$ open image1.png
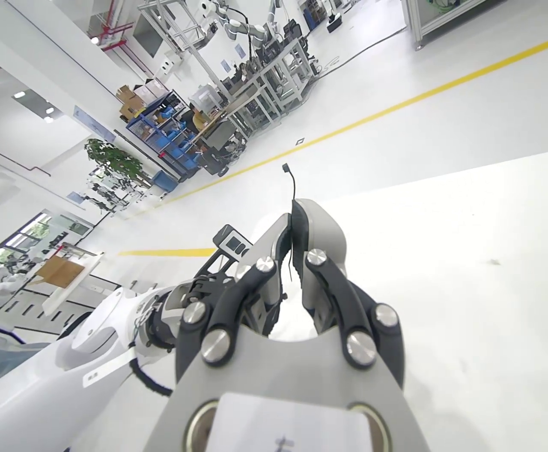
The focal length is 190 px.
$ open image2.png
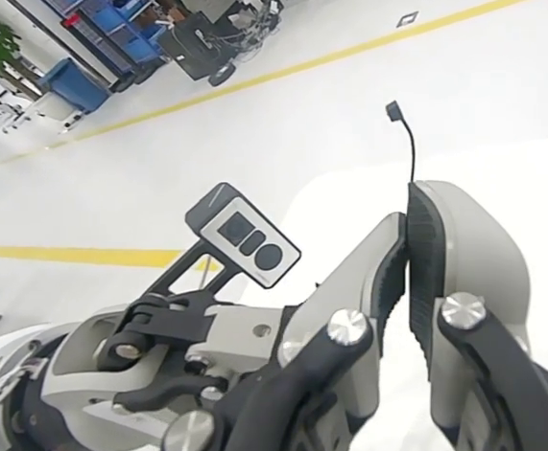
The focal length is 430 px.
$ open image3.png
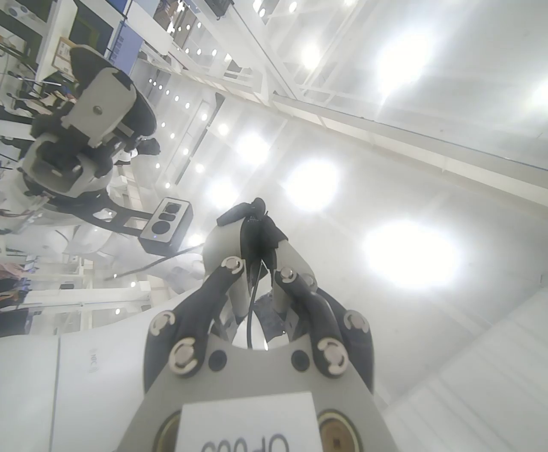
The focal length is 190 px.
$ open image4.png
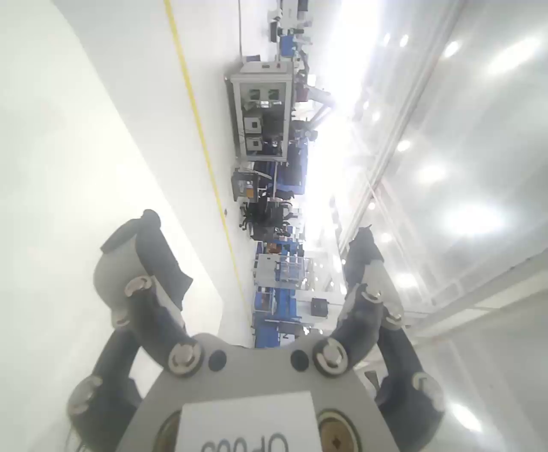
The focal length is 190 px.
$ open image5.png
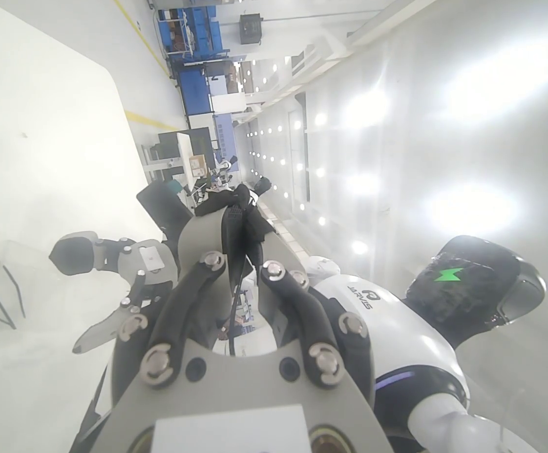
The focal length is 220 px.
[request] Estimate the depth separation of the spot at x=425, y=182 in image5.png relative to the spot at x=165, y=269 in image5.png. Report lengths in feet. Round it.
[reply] by 11 feet
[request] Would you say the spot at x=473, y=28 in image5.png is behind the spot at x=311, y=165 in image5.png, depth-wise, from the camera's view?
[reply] No.
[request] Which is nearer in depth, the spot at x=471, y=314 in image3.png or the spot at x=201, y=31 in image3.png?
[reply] Closer: the spot at x=471, y=314 in image3.png
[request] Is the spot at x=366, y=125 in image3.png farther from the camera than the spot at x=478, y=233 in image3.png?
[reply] Yes.
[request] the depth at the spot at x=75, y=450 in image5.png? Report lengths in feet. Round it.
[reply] That's 1 foot.
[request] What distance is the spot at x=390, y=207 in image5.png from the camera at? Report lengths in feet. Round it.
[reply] I'd say 14 feet.
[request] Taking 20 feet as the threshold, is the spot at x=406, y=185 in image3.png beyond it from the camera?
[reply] No.
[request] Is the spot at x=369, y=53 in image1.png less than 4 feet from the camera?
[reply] No.
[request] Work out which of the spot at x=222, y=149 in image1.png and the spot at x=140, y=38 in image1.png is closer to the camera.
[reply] Should be the spot at x=222, y=149 in image1.png.
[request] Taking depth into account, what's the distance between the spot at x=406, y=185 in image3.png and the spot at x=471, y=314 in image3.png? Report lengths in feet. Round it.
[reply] 7 feet
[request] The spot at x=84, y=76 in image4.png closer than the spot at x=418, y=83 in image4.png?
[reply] Yes.
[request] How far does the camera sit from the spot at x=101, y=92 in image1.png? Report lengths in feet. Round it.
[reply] That's 14 feet.
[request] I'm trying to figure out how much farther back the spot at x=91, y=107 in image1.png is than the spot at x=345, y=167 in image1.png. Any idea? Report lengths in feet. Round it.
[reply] It's 8 feet deeper.
